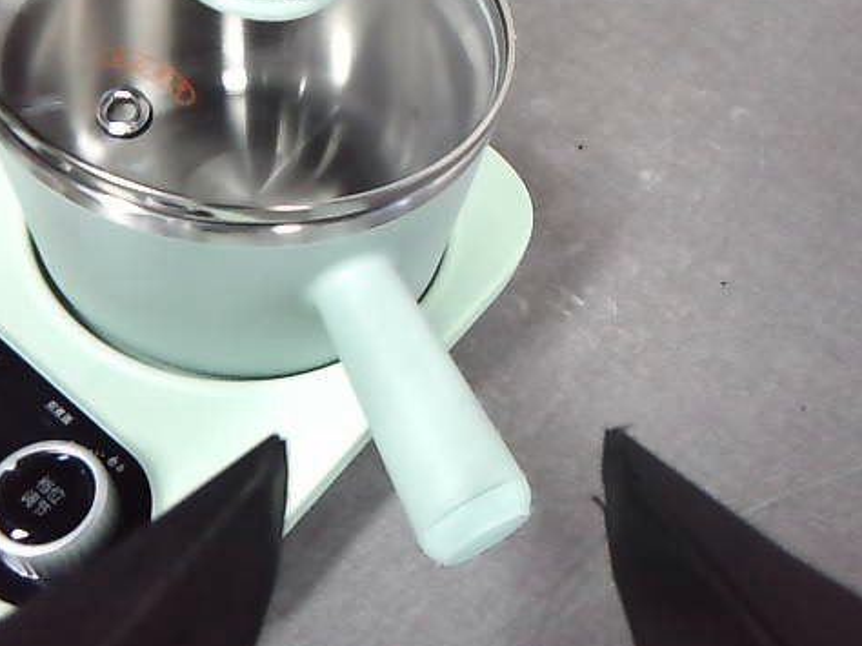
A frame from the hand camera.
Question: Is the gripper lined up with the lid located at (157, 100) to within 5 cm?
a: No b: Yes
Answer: a: No

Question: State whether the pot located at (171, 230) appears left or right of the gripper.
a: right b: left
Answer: b: left

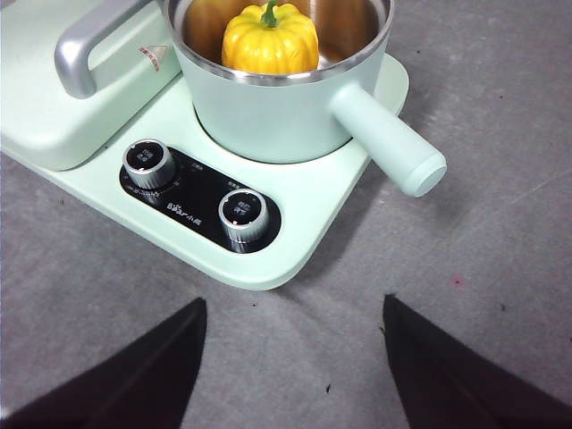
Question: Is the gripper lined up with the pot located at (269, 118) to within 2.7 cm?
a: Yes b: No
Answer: b: No

